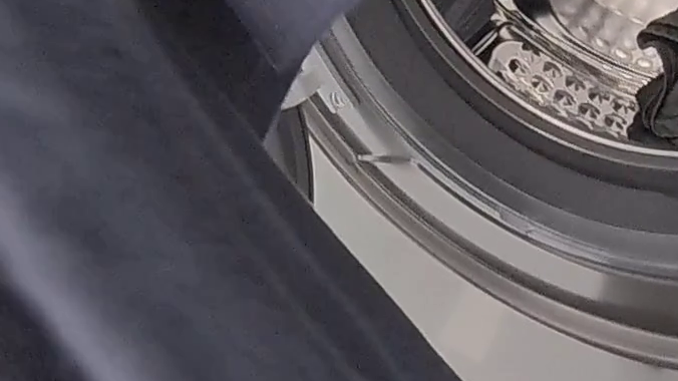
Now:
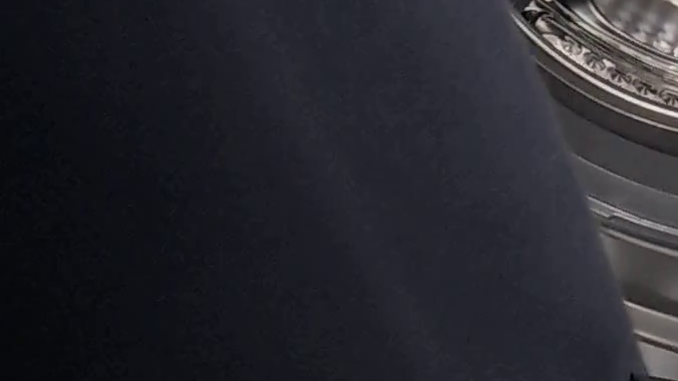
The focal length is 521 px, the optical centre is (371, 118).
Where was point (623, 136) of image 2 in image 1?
[550, 158]
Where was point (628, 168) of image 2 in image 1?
[546, 190]
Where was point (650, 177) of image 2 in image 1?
[563, 199]
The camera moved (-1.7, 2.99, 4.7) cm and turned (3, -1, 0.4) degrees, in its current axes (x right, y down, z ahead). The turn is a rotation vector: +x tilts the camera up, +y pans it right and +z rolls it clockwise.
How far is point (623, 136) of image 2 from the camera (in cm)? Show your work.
Match in image 1: (550, 158)
Lens distortion: too large to triangulate
Depth ≈ 23.8 cm
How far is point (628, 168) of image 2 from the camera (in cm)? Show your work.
Match in image 1: (546, 190)
Lens distortion: too large to triangulate
Depth ≈ 22.2 cm
